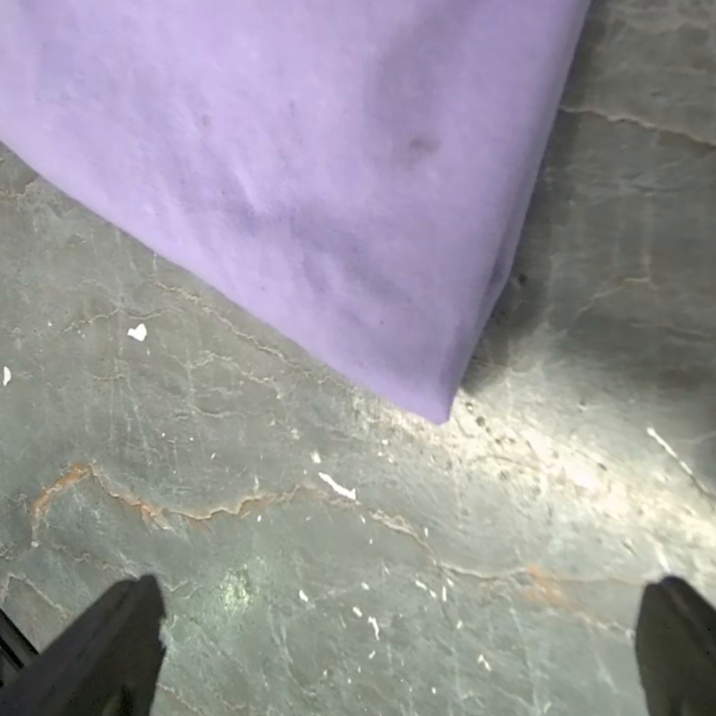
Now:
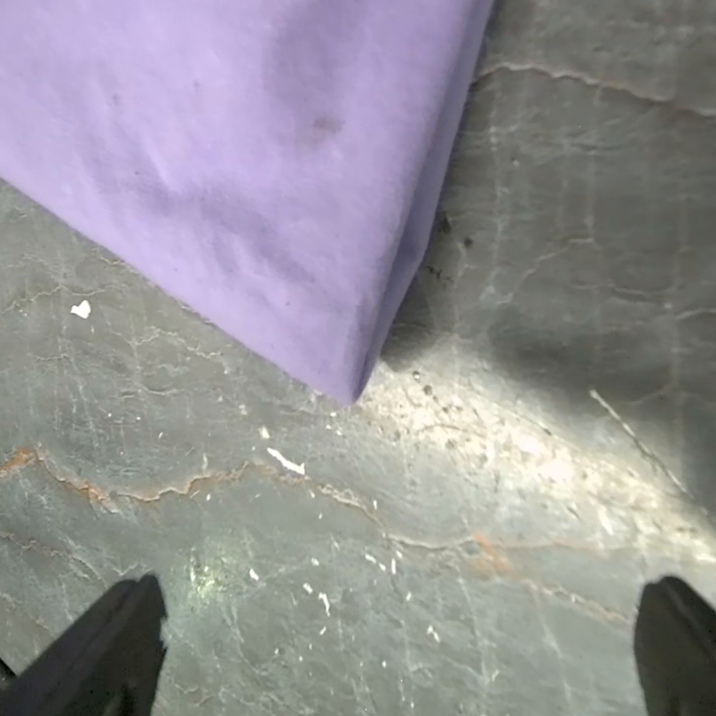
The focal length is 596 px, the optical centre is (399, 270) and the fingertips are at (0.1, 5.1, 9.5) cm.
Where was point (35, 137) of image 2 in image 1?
[112, 158]
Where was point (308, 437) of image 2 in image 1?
[359, 463]
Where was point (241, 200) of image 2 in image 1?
[331, 220]
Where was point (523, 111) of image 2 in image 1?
[578, 152]
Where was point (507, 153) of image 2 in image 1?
[562, 192]
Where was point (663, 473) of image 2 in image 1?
out of view
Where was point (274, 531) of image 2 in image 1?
[324, 554]
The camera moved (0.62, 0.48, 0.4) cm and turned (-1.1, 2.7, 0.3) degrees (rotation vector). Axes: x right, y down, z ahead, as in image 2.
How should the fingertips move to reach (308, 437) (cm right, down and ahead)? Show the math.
Same point in image 1: (359, 463)
Lens distortion: small
Corrected for the turn = (359, 463) rotated by (1.1, -2.7, -0.3) degrees = (332, 451)
Parallax in x = 332 - 308 = 24 px
Pixels from centre = 332 - 399 = -67 px
Depth = (focal length * move right - pixels from centre * move ahead) / parallax = (596 * 0.62 - (-67) * 0.4) / 24 = (369.52 - (-26.8)) / 24 = 396.32 / 24 = 16.5 cm
Right of the camera: about -2.5 cm
Down from the camera: about 4.3 cm
From the fingertips = (right, down, depth) - fingertips = (-2.5, 4.3, 16.5) - (0.1, 5.1, 9.5) = (-2.6, -0.8, 7.0) cm
Between the fingers? no
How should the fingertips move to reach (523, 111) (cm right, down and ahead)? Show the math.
Same point in image 1: (578, 152)
Lens distortion: small
Corrected for the turn = (578, 152) rotated by (1.1, -2.7, -0.3) degrees = (548, 141)
Parallax in y = 141 - 111 = 30 px
Pixels from centre = 141 - 270 = -129 px
Depth = (focal length * move down - pixels from centre * move ahead) / parallax = (596 * 0.48 - (-129) * 0.4) / 30 = (286.08 - (-51.6)) / 30 = 337.68 / 30 = 11.3 cm
Right of the camera: about 2.3 cm
Down from the camera: about -2.8 cm
From the fingertips = (right, down, depth) - fingertips = (2.3, -2.8, 11.3) - (0.1, 5.1, 9.5) = (2.2, -7.9, 1.8) cm
Between the fingers? no
